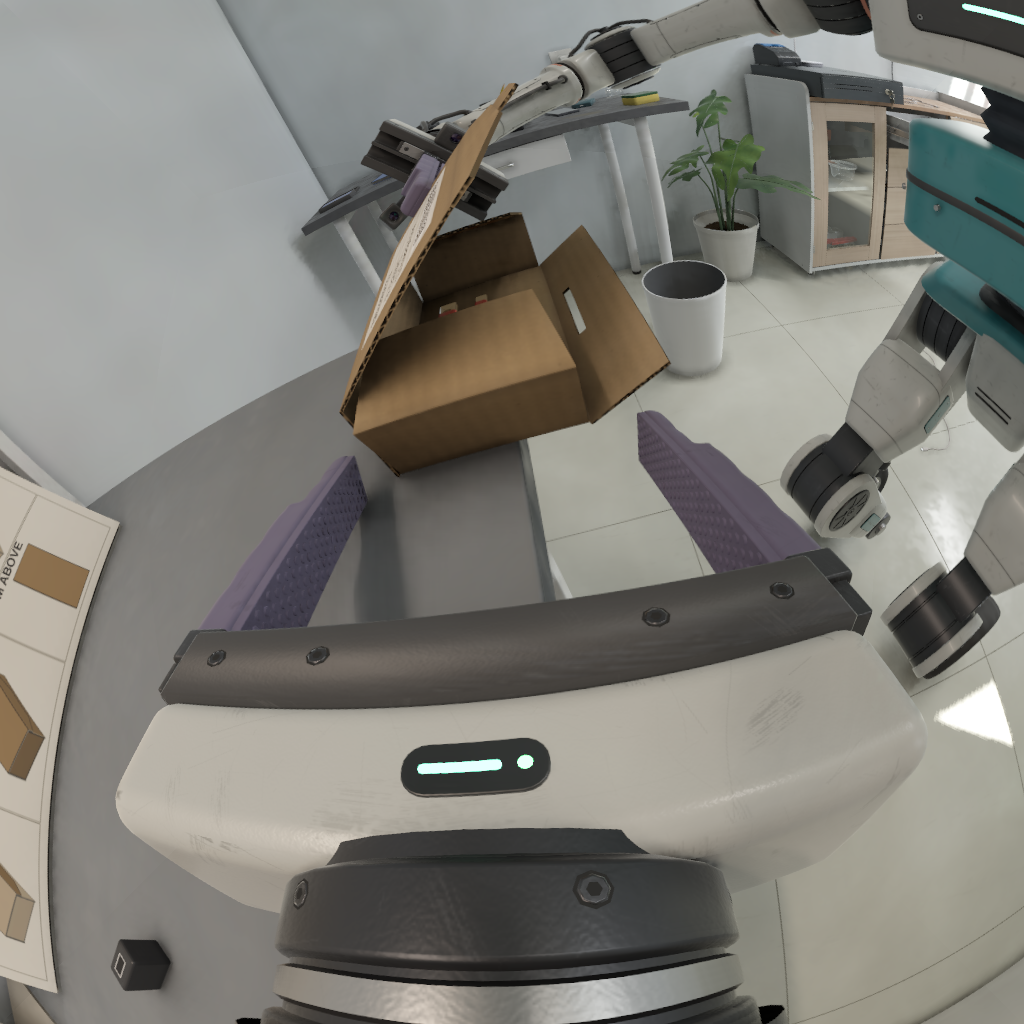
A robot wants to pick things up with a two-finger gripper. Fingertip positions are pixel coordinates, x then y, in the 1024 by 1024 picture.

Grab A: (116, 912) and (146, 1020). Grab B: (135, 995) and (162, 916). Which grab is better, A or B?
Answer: B

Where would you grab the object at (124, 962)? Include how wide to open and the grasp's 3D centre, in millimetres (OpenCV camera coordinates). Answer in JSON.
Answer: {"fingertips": [[138, 906], [176, 1023]], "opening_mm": 66, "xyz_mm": [-172, 218, 94]}

